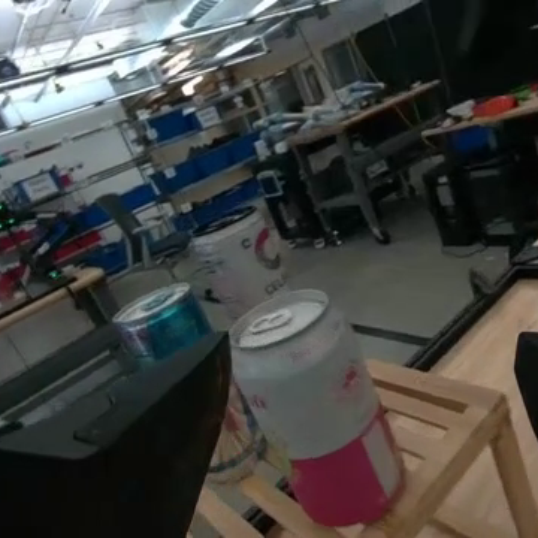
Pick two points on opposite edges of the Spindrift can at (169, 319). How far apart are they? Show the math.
Actual size ≈ 5.0 cm
Edges: (124, 343), (199, 305)
Apparent size = √((199 - 124)² + (343 - 305)²) = 84 px
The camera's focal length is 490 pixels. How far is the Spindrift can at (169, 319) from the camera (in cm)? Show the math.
Distance from the camera = focal length · actual size / apparent size = 490 · 5.0 / 84 = 29.2 cm
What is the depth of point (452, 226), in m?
3.364
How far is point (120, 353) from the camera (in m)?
2.596
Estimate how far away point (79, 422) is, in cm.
6.4
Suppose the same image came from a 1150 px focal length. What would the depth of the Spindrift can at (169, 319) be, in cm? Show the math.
Distance from the camera = focal length · actual size / apparent size = 1150 · 5.0 / 84 = 68.5 cm
